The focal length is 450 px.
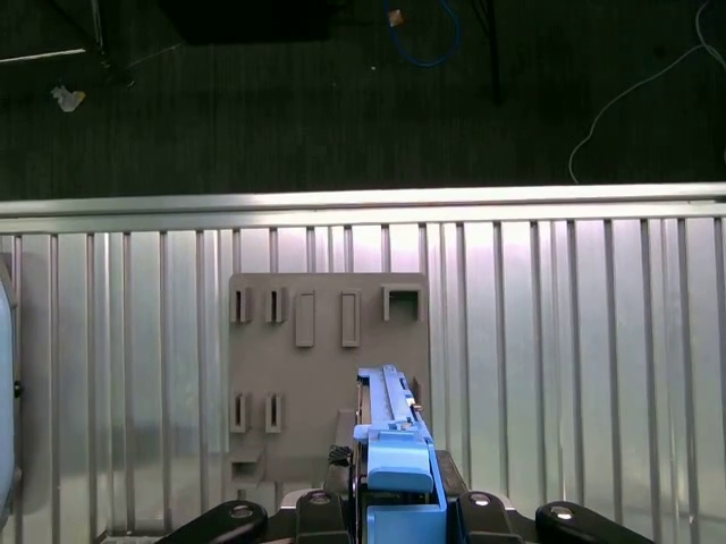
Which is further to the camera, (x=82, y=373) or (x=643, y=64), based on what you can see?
(x=643, y=64)

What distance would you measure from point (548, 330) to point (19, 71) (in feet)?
5.186

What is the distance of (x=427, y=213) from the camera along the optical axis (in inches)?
18.83

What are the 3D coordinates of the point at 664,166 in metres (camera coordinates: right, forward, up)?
(0.884, 1.304, 0.328)

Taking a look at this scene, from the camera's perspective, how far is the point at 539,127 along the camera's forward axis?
1.302 metres

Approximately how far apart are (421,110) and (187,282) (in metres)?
1.023

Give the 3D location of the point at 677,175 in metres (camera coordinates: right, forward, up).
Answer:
(0.924, 1.304, 0.302)

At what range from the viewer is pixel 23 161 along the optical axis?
1283 mm

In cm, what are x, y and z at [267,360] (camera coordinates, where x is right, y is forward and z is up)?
(-9.9, 46.2, -8.6)

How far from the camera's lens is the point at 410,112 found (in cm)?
129.9

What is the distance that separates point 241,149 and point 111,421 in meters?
0.977

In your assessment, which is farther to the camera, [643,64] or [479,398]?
[643,64]

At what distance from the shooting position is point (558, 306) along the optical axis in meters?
0.478

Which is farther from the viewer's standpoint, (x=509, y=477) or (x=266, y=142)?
(x=266, y=142)

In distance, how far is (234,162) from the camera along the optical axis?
1.292 meters

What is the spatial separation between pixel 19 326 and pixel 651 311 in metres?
0.678

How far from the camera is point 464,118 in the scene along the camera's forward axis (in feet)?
4.267

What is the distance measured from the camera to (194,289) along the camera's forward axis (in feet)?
1.562

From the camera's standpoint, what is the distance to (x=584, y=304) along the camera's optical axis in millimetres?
478

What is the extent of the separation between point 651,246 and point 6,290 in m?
0.668

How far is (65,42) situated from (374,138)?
93.5cm
